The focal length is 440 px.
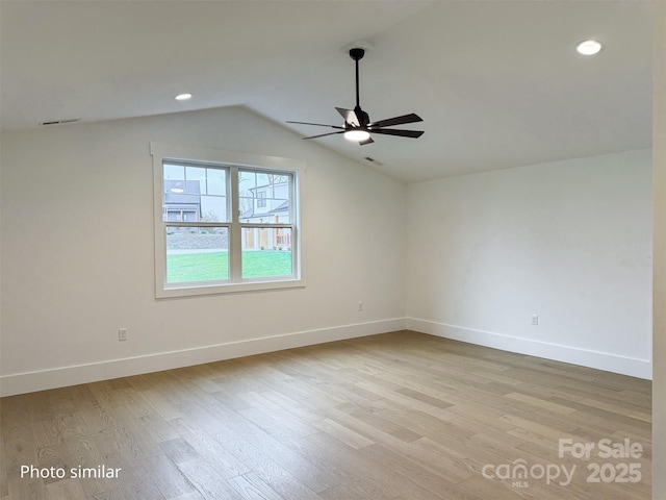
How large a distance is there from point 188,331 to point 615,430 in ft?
13.5

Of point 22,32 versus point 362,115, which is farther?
point 362,115

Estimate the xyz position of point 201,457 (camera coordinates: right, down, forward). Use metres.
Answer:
(-0.85, 1.34, 2.81)

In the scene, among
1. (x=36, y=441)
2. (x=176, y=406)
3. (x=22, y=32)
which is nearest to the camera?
(x=22, y=32)

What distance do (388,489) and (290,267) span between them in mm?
3704

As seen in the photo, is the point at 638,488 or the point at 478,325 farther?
the point at 478,325

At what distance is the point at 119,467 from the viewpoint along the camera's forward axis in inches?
106

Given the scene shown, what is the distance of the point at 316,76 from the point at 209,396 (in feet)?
10.1

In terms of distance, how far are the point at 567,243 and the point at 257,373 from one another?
12.3 feet

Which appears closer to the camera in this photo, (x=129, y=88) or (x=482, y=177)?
(x=129, y=88)

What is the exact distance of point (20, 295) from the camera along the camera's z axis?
401 cm

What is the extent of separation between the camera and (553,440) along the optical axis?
303 centimetres

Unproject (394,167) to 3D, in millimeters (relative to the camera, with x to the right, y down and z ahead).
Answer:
(886, -1184, 6230)

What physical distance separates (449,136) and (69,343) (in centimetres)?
449

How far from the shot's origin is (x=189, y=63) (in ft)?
9.75

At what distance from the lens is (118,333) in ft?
14.8

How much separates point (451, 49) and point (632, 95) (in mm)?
1513

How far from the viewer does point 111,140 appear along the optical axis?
176 inches

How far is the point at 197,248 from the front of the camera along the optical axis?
16.8ft

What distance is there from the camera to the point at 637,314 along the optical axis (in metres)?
4.41

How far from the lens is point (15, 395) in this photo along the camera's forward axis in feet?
13.0

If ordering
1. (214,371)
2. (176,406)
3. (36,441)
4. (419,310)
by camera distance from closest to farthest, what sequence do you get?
(36,441) → (176,406) → (214,371) → (419,310)

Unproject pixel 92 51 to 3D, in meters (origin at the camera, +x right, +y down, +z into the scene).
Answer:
(-1.30, -1.07, 2.35)
